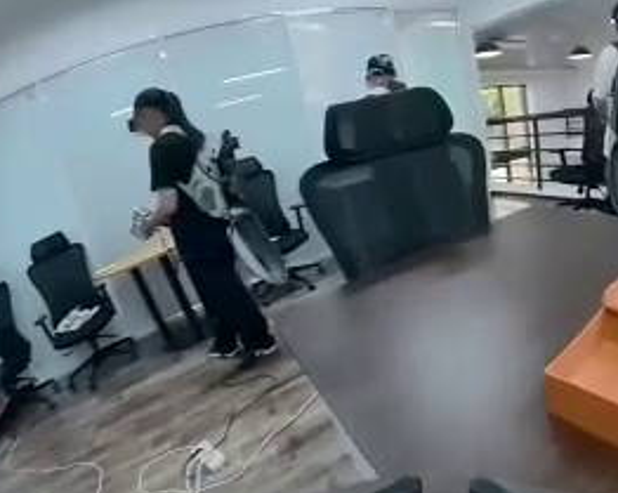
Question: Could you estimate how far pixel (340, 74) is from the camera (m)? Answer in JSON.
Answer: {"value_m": 3.64}

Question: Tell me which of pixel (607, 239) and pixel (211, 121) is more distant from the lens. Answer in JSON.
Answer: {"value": "pixel (211, 121)"}

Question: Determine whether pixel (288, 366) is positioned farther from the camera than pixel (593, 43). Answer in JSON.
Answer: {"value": false}

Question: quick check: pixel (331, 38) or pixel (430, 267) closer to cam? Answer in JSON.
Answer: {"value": "pixel (430, 267)"}

